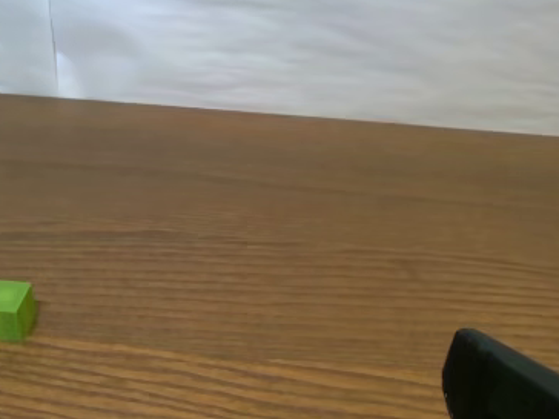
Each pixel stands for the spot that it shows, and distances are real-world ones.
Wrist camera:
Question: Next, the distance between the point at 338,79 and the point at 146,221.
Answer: I get 32.0 centimeters.

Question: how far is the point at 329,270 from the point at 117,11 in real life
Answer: 39.0 centimeters or so.

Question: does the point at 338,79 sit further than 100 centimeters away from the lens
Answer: No.

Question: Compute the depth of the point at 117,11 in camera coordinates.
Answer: Somewhere near 55.7 centimeters.

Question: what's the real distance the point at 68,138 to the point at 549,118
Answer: I get 57.0 centimeters.

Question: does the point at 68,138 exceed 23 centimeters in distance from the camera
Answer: Yes.

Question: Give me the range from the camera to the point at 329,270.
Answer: Depth: 39.9 centimeters.

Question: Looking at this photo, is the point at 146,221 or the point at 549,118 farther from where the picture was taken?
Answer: That's the point at 549,118.

